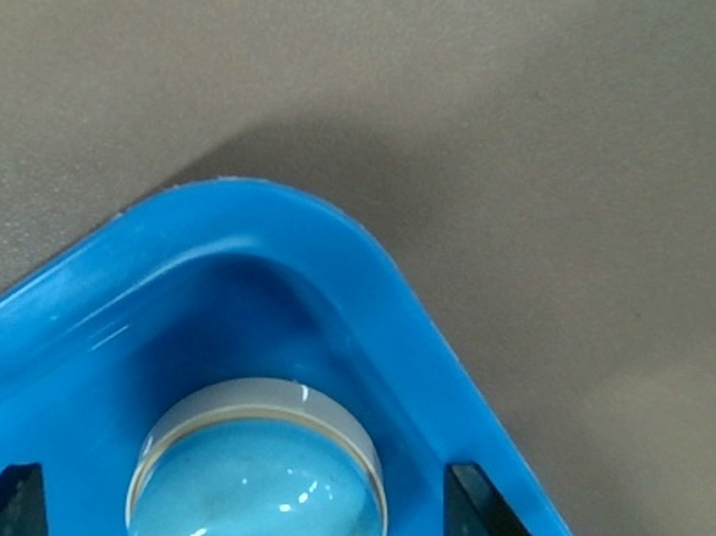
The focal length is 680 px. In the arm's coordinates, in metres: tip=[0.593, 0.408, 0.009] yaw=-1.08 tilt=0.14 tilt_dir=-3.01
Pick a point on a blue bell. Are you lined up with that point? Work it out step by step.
Blue bell: pixel (254, 508)
Where the gripper would land: (244, 473)
Gap right in the image ≈ 0.005 m
Gap up in the image ≈ 0.007 m, ignoring height (the point only appears below the landing spot because of the viewpoint)
Image right, in the arm's axes = (cos(yaw), sin(yaw)) = (cos(-1.08), sin(-1.08)) = (0.471, -0.882)
Image up, in the arm's axes = (-sin(yaw), cos(yaw)) = (0.882, 0.471)
Move = gap right × image right + gap up × image up = 0.005 × (0.471, -0.882) + 0.007 × (0.882, 0.471) = (0.009, -0.001) m
Target = tip + move = (0.593, 0.408) + (0.009, -0.001) = (0.602, 0.407) m
Length of the move = √(0.009² + (-0.001)²) = 0.009 m
Lined up (within 0.02 m)? 0.009 < 0.02, so yes
